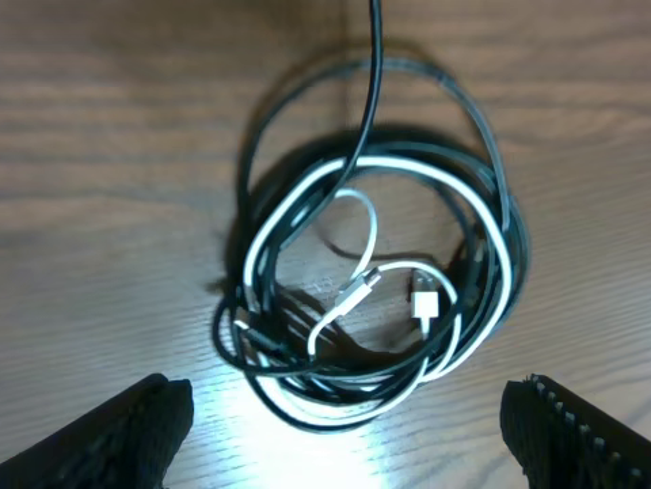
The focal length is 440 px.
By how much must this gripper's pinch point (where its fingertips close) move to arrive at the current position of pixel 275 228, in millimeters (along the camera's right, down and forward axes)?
(-26, -41, 104)

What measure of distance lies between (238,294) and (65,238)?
79 millimetres

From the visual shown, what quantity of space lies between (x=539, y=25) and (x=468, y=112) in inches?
2.39

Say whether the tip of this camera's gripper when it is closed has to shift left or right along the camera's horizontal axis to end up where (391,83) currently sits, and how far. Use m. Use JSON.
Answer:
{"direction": "right", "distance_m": 0.029}

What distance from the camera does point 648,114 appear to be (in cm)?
25.3

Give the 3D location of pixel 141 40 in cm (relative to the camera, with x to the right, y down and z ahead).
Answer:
(-7.8, -8.7, 19.1)

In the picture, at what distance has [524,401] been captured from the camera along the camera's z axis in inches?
3.75

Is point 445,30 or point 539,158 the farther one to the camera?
point 539,158

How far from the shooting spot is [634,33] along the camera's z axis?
0.787ft

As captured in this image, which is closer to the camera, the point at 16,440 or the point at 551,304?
the point at 16,440

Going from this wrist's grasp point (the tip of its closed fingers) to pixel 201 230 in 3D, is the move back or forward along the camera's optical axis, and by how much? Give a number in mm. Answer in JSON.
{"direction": "forward", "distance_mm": 116}

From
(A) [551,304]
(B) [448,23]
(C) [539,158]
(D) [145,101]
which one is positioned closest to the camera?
(D) [145,101]

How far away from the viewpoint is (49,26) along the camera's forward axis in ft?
0.60

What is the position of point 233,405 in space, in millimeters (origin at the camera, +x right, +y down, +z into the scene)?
(-48, 84, 233)

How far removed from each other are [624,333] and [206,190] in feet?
0.92

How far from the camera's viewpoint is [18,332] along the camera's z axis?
0.20 meters

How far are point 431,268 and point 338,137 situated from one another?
0.08 meters

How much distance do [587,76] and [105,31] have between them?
24.5cm

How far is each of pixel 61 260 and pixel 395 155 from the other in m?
0.16

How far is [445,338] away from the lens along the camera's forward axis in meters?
0.23

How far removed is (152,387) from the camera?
0.09 meters

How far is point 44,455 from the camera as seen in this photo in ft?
0.21

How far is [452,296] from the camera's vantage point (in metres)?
0.23

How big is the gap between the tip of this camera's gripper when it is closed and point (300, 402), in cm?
15.5

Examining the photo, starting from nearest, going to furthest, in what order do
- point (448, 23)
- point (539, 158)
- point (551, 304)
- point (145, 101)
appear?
point (145, 101), point (448, 23), point (539, 158), point (551, 304)

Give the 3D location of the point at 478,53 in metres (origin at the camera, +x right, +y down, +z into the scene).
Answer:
(0.079, -0.099, 0.223)

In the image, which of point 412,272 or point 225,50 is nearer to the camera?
point 225,50
